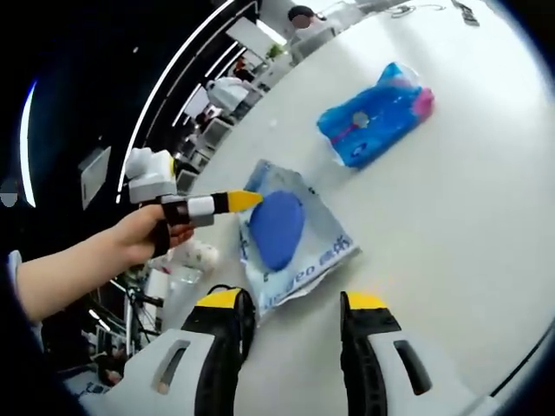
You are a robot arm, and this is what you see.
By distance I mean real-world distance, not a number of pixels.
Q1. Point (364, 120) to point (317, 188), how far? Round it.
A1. 10cm.

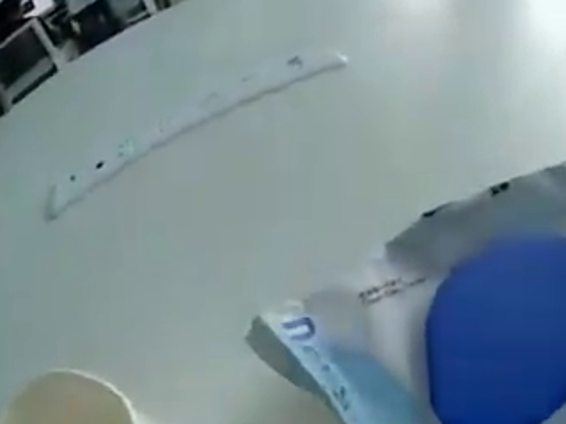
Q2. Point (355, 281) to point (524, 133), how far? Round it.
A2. 17cm.

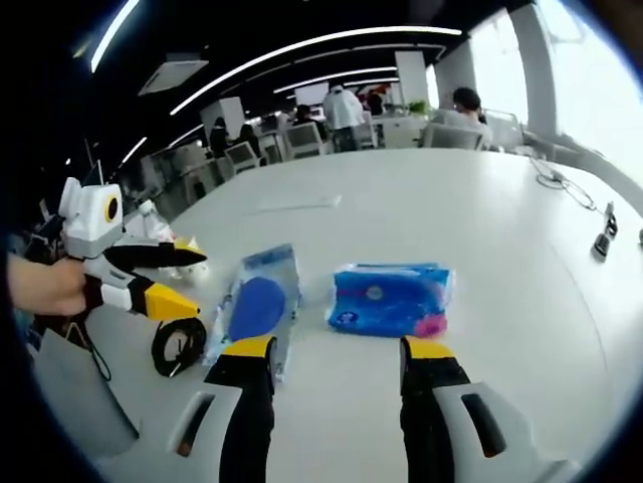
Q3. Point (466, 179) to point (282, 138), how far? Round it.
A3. 353cm.

